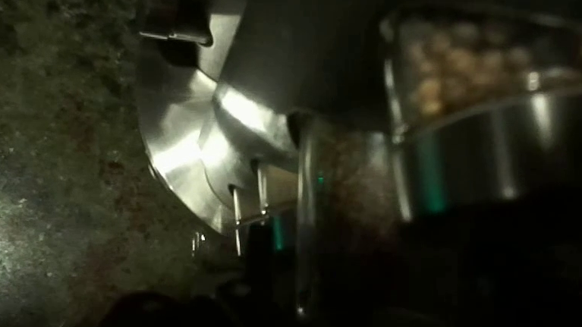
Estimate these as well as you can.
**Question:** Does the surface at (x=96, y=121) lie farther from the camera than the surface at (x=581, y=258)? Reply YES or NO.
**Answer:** NO.

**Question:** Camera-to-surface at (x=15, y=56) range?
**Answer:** It's roughly 30.5 centimeters from the lens.

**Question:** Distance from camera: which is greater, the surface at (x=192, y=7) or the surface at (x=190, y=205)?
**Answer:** The surface at (x=190, y=205) is farther.

